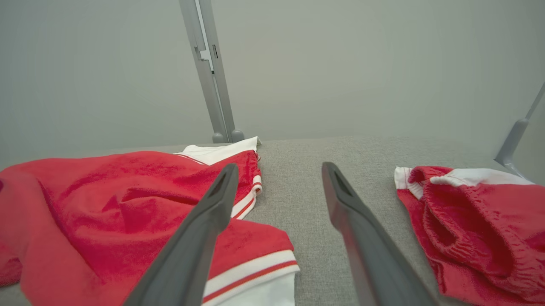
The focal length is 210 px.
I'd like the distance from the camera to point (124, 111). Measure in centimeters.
66.9 cm
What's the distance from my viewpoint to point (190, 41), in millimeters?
558 mm
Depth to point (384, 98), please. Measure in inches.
24.7 in
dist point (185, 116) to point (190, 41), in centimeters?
22.6 cm
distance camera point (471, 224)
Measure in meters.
0.160 m
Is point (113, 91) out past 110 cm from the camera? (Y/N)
N
